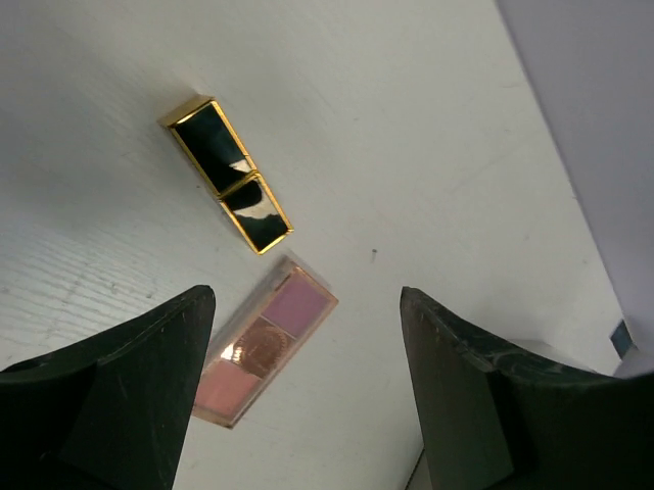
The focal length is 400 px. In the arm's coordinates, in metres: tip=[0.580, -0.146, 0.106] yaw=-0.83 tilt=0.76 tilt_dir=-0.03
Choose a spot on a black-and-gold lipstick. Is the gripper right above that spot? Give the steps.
Black-and-gold lipstick: pixel (227, 176)
Spot straight below the gripper: (227, 235)
Error right in the image ≈ -0.006 m
Error up in the image ≈ 0.035 m
Image right, in the arm's axes = (cos(yaw), sin(yaw)) = (cos(-0.83), sin(-0.83)) = (0.675, -0.738)
Image up, in the arm's axes = (-sin(yaw), cos(yaw)) = (0.738, 0.675)
Move = error right × image right + error up × image up = -0.006 × (0.675, -0.738) + 0.035 × (0.738, 0.675) = (0.022, 0.028) m
Target = tip + move = (0.580, -0.146) + (0.022, 0.028) = (0.602, -0.118) m
Distance to move = √(0.022² + 0.028²) = 0.036 m
Lined up (within 0.02 m)? 0.036 ≥ 0.02, so no
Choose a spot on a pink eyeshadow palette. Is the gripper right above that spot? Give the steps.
Pink eyeshadow palette: pixel (264, 342)
Spot straight below the gripper: (227, 235)
Error right in the image ≈ 0.015 m
Error up in the image ≈ -0.069 m
Image right, in the arm's axes = (cos(yaw), sin(yaw)) = (cos(-0.83), sin(-0.83)) = (0.675, -0.738)
Image up, in the arm's axes = (-sin(yaw), cos(yaw)) = (0.738, 0.675)
Move = error right × image right + error up × image up = 0.015 × (0.675, -0.738) + (-0.069) × (0.738, 0.675) = (-0.041, -0.058) m
Target = tip + move = (0.580, -0.146) + (-0.041, -0.058) = (0.539, -0.204) m
Distance to move = √((-0.041)² + (-0.058)²) = 0.071 m
Lined up (within 0.02 m)? 0.071 ≥ 0.02, so no
